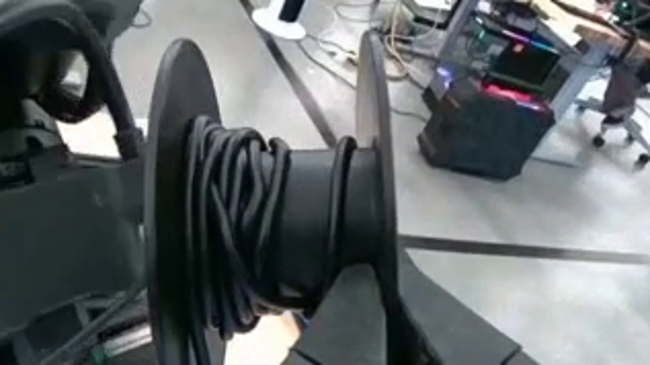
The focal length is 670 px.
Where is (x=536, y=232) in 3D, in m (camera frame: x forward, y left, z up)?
(2.885, -0.920, -0.219)

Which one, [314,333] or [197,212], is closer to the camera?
[314,333]

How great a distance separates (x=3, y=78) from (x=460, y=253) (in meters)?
2.401

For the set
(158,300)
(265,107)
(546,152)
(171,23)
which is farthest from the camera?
(546,152)

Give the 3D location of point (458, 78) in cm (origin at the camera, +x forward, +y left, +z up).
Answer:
(308.0, -61.8, 48.1)

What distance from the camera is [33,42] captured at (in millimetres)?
179

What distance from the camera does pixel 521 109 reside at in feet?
9.634

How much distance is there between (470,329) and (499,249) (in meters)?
2.658

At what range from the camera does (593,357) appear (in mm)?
2318

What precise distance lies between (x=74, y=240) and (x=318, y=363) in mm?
129

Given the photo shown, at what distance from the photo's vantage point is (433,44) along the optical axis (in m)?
4.202

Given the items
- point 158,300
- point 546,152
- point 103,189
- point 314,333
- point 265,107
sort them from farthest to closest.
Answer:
point 546,152
point 265,107
point 103,189
point 158,300
point 314,333

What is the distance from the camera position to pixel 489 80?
3.100 meters

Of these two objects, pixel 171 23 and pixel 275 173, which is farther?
pixel 171 23

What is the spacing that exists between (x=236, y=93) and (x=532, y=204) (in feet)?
4.770

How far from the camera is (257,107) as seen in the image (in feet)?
8.978

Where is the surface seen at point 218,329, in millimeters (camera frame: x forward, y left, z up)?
(125, 20, -28)

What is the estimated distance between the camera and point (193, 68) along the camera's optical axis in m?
0.131

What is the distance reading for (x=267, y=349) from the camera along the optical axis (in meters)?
0.599

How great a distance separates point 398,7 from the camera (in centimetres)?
436.6

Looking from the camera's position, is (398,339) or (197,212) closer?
(398,339)

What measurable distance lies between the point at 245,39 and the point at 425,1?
1713mm
